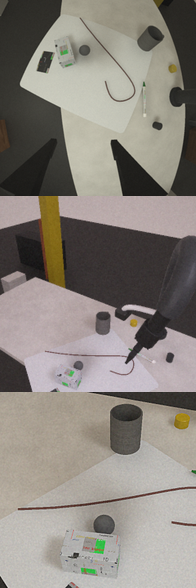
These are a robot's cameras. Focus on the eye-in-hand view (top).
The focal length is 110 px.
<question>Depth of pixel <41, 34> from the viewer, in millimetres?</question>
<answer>1115 mm.</answer>
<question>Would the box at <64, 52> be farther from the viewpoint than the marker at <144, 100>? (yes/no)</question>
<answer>No.</answer>
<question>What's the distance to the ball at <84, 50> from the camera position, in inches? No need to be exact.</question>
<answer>13 in.</answer>
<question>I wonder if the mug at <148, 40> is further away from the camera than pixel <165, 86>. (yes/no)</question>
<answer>No.</answer>
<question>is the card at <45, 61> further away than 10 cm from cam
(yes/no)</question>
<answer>Yes.</answer>
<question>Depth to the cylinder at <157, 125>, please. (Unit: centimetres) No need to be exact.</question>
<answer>35 cm.</answer>
